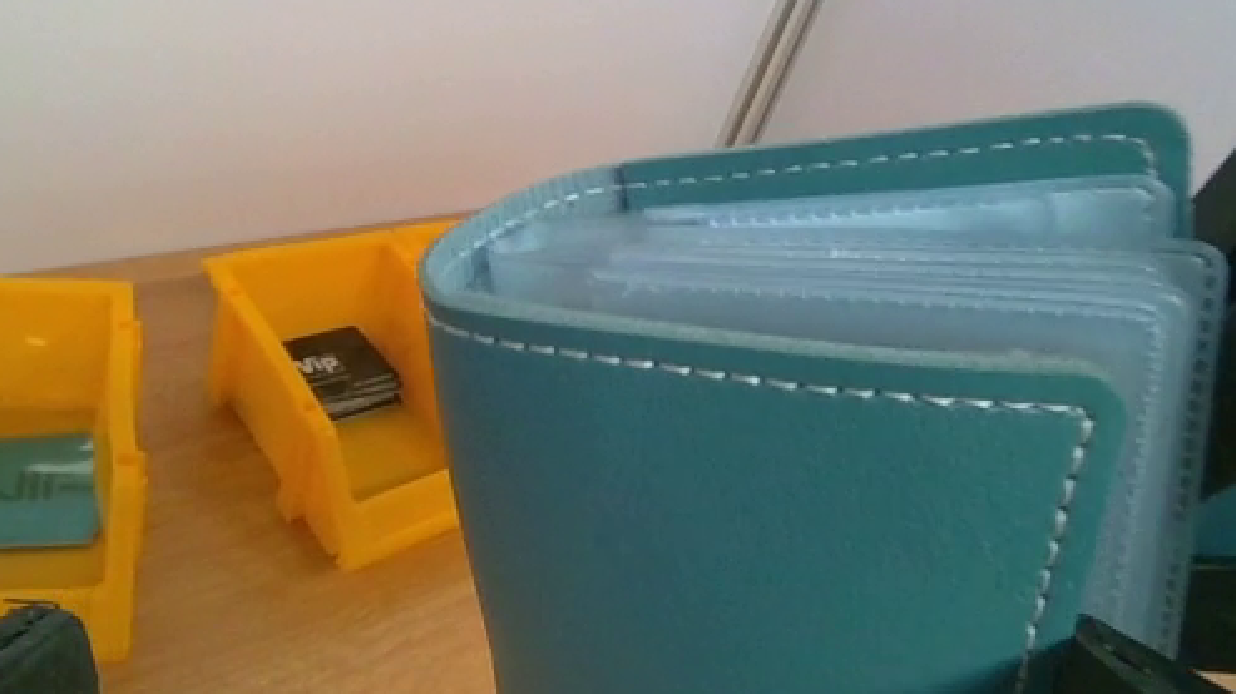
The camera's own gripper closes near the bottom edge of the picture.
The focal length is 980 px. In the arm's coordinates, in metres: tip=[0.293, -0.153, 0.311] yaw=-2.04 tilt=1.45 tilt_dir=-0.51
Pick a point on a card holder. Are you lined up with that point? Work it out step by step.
Card holder: pixel (785, 567)
Going straight down, the gripper lands at: (552, 668)
Offset right in the image ≈ 0.014 m
Offset up in the image ≈ -0.004 m
Image right, in the arm's axes = (cos(yaw), sin(yaw)) = (cos(-2.04), sin(-2.04)) = (-0.452, -0.892)
Image up, in the arm's axes = (-sin(yaw), cos(yaw)) = (0.892, -0.452)
Move = offset right × image right + offset up × image up = 0.014 × (-0.452, -0.892) + (-0.004) × (0.892, -0.452) = (-0.010, -0.011) m
New position = tip + move = (0.293, -0.153) + (-0.010, -0.011) = (0.283, -0.164) m
Distance to move = √((-0.010)² + (-0.011)²) = 0.015 m
Lined up (within 0.02 m)? 0.015 < 0.02, so yes
